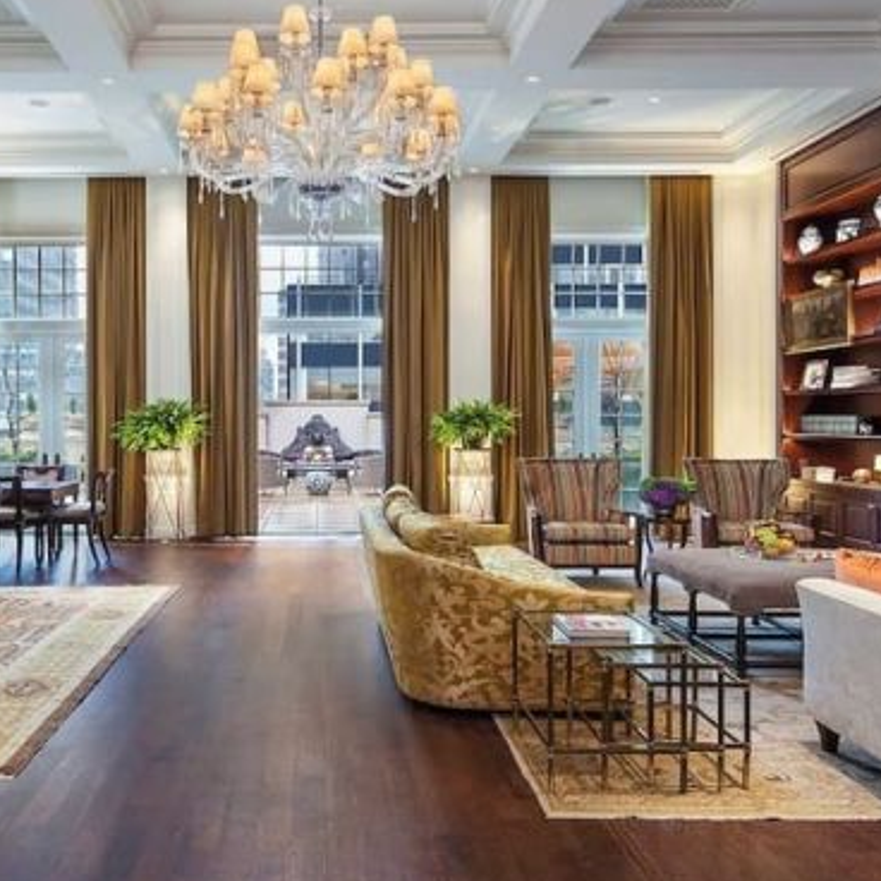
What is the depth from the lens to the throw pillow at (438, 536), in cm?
450.4
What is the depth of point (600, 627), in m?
3.670
